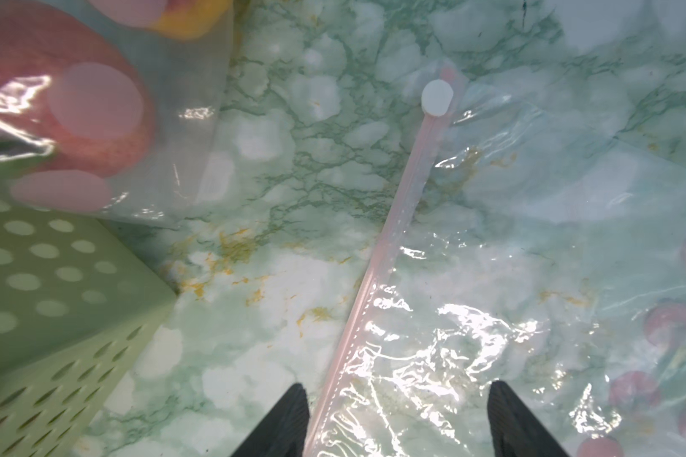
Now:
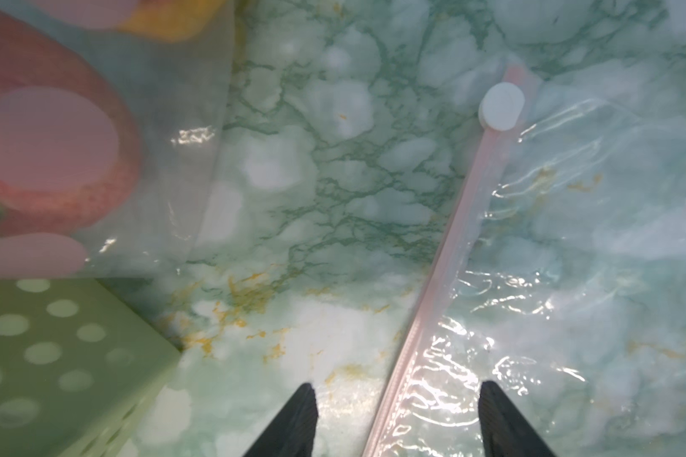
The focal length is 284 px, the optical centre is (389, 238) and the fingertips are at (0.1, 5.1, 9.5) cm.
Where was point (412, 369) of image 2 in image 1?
[367, 312]
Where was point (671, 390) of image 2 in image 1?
[576, 332]
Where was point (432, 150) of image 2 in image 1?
[386, 132]
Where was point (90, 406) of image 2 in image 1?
[105, 317]
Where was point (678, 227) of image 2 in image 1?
[577, 197]
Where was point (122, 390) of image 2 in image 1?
[129, 312]
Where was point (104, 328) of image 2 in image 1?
[116, 266]
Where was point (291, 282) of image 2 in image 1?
[271, 236]
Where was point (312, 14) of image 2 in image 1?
[294, 23]
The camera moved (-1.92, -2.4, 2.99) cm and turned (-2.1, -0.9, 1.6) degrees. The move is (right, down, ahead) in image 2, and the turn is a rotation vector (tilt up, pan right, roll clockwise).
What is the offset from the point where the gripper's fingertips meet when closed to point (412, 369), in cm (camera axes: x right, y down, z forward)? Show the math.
In image 1: (367, 312)
Lens distortion: small
With the camera's turn undone = (367, 312) rotated by (2.1, 0.9, -1.6) degrees = (374, 301)
Shift in y = 301 - 369 = -68 px
Pixels from centre = 301 - 238 = 63 px
Depth = (focal length * move down - pixels from centre * move ahead) / shift = (284 * (-2.4) - 63 * 2.99) / (-68) = (-681.6 - 188.37) / (-68) = -869.97 / (-68) = 12.8 cm
Right of the camera: about 1.0 cm
Down from the camera: about 5.6 cm
From the fingertips = (right, down, depth) - fingertips = (1.0, 5.6, 12.8) - (0.1, 5.1, 9.5) = (0.9, 0.5, 3.3) cm
Would closing now pinch that exact spot? no
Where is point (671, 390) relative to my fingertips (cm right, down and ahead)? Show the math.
In image 1: (576, 332)
Lens distortion: small
With the camera's turn undone = (576, 332) rotated by (2.1, 0.9, -1.6) degrees = (583, 316)
Shift in x = 583 - 671 = -88 px
Pixels from centre = 583 - 389 = 194 px
Depth = (focal length * move right - pixels from centre * move ahead) / shift = (284 * (-1.92) - 194 * 2.99) / (-88) = (-545.28 - 580.06) / (-88) = -1125.34 / (-88) = 12.8 cm
Right of the camera: about 12.7 cm
Down from the camera: about 6.5 cm
From the fingertips = (right, down, depth) - fingertips = (12.7, 6.5, 12.8) - (0.1, 5.1, 9.5) = (12.6, 1.4, 3.3) cm
Would closing now pinch that exact spot? no
